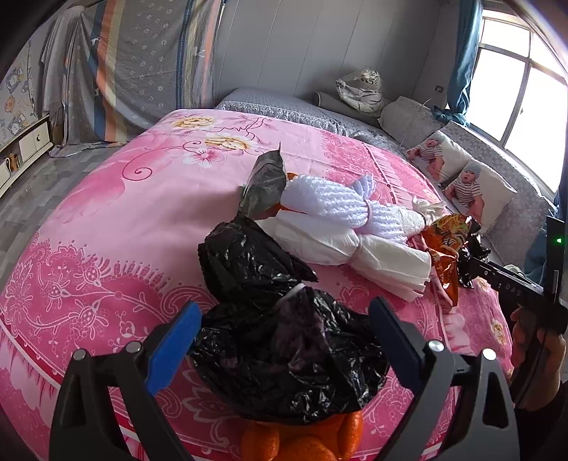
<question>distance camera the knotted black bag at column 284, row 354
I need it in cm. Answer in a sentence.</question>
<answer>Along the camera's viewing axis, the knotted black bag at column 284, row 354 is 9.5 cm out.</answer>
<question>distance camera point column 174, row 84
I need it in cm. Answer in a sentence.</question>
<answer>Along the camera's viewing axis, point column 174, row 84 is 126.7 cm out.</answer>
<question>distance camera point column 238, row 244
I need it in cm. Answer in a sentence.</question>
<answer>Along the camera's viewing axis, point column 238, row 244 is 14.1 cm out.</answer>
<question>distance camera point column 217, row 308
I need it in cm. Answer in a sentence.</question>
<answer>Along the camera's viewing axis, point column 217, row 308 is 12.0 cm out.</answer>
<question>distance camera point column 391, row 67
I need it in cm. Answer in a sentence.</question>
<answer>Along the camera's viewing axis, point column 391, row 67 is 163.9 cm out.</answer>
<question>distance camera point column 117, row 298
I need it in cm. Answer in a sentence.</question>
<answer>Along the camera's viewing axis, point column 117, row 298 is 12.8 cm out.</answer>
